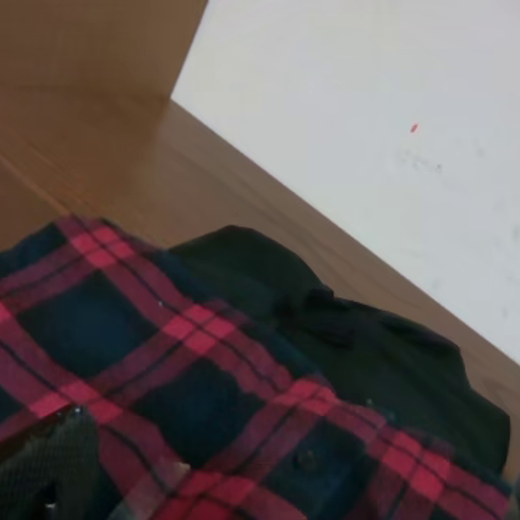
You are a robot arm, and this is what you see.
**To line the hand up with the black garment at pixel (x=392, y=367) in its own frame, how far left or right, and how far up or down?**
right: 6.7 cm, down: 17.5 cm

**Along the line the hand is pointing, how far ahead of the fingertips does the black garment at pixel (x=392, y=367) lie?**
23.6 cm

